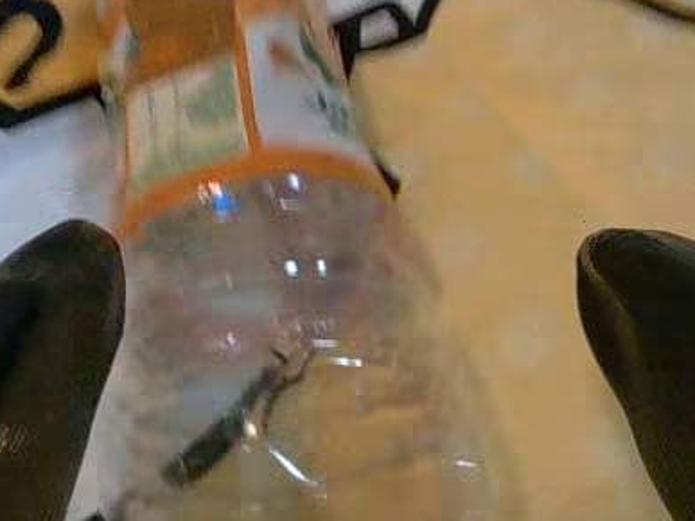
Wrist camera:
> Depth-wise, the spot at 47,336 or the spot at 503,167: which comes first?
The spot at 47,336 sits closer.
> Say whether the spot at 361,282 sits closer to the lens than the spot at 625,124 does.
Yes.
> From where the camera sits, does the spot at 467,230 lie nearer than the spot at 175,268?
No.
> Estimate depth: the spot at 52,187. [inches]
Estimated at 5.8 inches.
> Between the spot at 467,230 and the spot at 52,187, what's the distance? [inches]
Around 3.4 inches, point to point.
